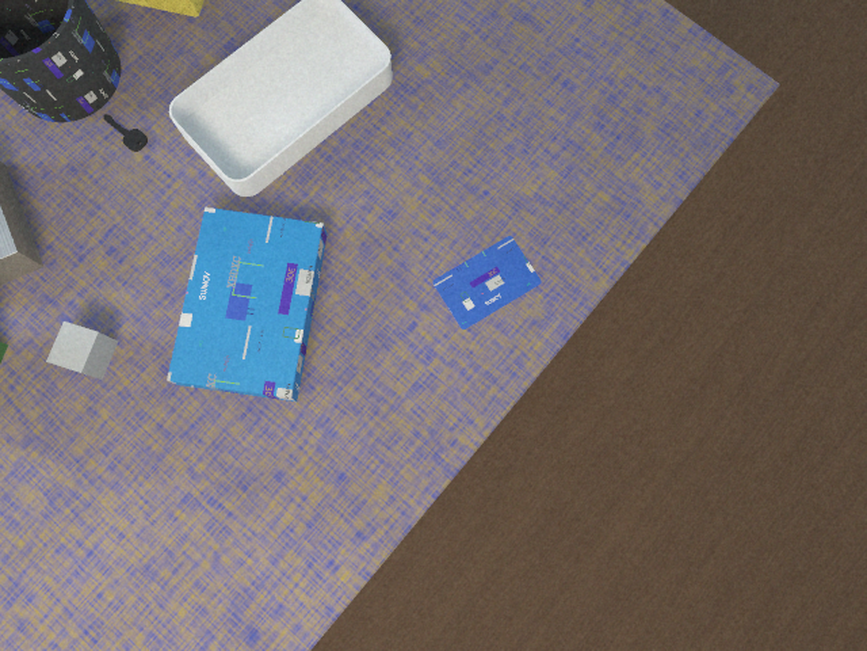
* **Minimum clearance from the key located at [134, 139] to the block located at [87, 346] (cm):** 17
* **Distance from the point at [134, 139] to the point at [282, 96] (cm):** 14
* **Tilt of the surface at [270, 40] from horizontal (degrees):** 90
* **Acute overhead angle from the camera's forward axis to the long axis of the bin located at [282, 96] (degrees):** 44
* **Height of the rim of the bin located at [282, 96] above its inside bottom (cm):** 3
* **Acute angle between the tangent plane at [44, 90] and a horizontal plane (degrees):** 88
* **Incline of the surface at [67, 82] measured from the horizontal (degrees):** 88
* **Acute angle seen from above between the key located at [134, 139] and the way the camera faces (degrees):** 55
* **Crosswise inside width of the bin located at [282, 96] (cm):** 10
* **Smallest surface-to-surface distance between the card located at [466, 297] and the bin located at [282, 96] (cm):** 17
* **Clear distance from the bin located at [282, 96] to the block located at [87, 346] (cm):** 17
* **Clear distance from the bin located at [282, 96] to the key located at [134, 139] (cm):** 3
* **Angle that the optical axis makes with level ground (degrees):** 77
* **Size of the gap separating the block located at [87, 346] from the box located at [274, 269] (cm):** 6
